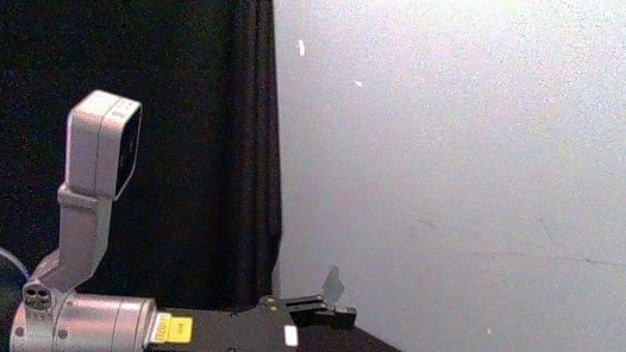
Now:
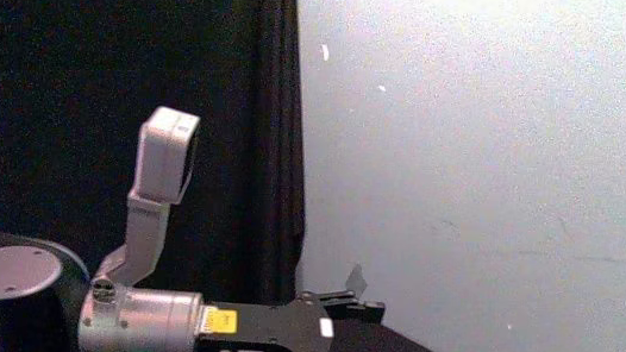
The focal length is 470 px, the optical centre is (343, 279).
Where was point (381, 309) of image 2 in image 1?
[351, 315]
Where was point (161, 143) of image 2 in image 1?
[92, 130]
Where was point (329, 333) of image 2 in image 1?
[293, 342]
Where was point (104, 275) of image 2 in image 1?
[37, 279]
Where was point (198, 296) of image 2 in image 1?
[148, 302]
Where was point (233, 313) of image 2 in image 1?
[188, 320]
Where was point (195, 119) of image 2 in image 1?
[136, 105]
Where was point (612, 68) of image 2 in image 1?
[595, 61]
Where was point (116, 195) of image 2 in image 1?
hidden
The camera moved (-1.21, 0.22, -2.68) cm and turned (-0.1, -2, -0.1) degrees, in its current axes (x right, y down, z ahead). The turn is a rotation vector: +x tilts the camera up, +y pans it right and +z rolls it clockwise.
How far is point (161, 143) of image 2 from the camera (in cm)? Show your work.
Same point in image 1: (92, 130)
Lens distortion: small
Corrected for the turn = (92, 130) rotated by (0.1, 2, 0.1) degrees = (113, 131)
Disparity in x = 113 − 161 = -48 px
Pixels from centre = 113 − 343 = -230 px
Depth = (focal length × move right − pixels from centre × move ahead) / disparity = (470 × (-1.21) − (-230) × (-2.68)) / (-48) = (-568.7 − 616.4) / (-48) = -1185.1 / (-48) = 24.7 cm
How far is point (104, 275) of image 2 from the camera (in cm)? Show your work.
Same point in image 1: (37, 279)
Lens distortion: small
Corrected for the turn = (37, 279) rotated by (0.1, 2, 0.1) degrees = (60, 278)
Disparity in x = 60 − 104 = -44 px
Pixels from centre = 60 − 343 = -283 px
Depth = (focal length × move right − pixels from centre × move ahead) / disparity = (470 × (-1.21) − (-283) × (-2.68)) / (-44) = (-568.7 − 758.44) / (-44) = -1327.14 / (-44) = 30.2 cm
